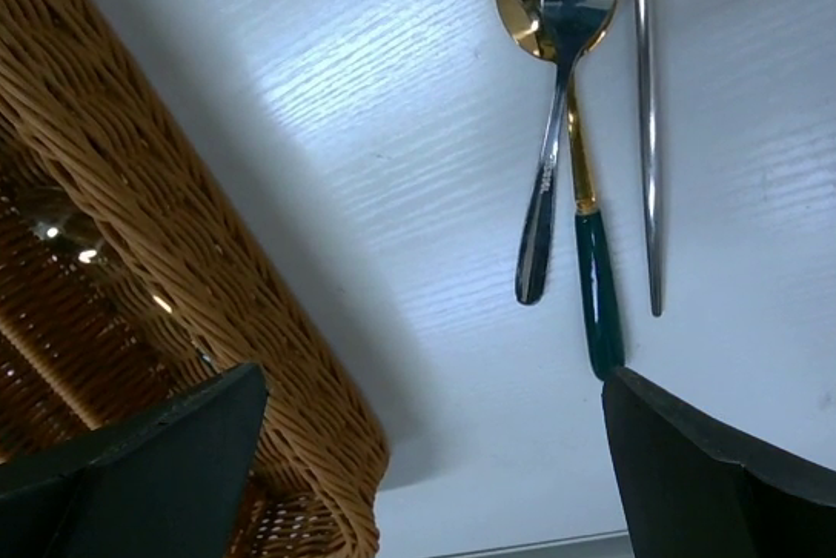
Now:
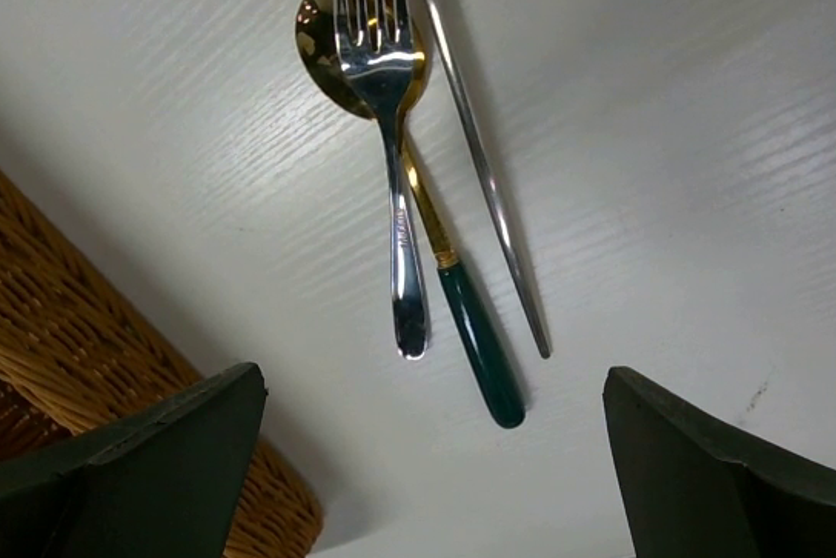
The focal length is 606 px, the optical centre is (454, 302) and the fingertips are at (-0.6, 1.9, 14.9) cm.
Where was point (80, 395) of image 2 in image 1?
[205, 297]
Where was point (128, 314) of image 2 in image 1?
[241, 230]
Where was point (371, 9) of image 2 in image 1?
out of view
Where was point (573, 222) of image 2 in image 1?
[718, 184]
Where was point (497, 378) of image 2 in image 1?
[605, 332]
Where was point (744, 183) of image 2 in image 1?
out of view
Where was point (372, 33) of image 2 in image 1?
out of view
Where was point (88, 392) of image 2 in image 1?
[210, 296]
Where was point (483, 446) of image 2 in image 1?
[570, 399]
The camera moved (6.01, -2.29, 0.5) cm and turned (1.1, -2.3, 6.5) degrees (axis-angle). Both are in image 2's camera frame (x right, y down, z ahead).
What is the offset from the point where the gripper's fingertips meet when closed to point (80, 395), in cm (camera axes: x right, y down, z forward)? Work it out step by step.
In image 1: (205, 297)
Lens distortion: small
With the camera's turn undone = (205, 297) rotated by (-1.1, 2.3, -6.5) degrees = (234, 335)
Disparity in x = 234 - 80 = 154 px
Pixels from centre = 234 - 454 = -220 px
Depth = (focal length * move right - pixels from centre * move ahead) / disparity = (606 * 6.01 - (-220) * 0.5) / 154 = (3642.06 - (-110)) / 154 = 3752.06 / 154 = 24.4 cm
Right of the camera ≈ -15.3 cm
Down from the camera ≈ 3.8 cm
Offset = (right, down, depth) - fingertips = (-15.3, 3.8, 24.4) - (-0.6, 1.9, 14.9) = (-14.7, 1.9, 9.5) cm
Between the fingers? no
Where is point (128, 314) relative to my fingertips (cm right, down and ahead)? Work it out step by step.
In image 1: (241, 230)
Lens distortion: small
With the camera's turn undone = (241, 230) rotated by (-1.1, 2.3, -6.5) degrees = (262, 265)
Disparity in x = 262 - 128 = 134 px
Pixels from centre = 262 - 454 = -192 px
Depth = (focal length * move right - pixels from centre * move ahead) / disparity = (606 * 6.01 - (-192) * 0.5) / 134 = (3642.06 - (-96)) / 134 = 3738.06 / 134 = 27.9 cm
Right of the camera ≈ -15.2 cm
Down from the camera ≈ 0.5 cm
Offset = (right, down, depth) - fingertips = (-15.2, 0.5, 27.9) - (-0.6, 1.9, 14.9) = (-14.6, -1.4, 13.0) cm
Between the fingers? no
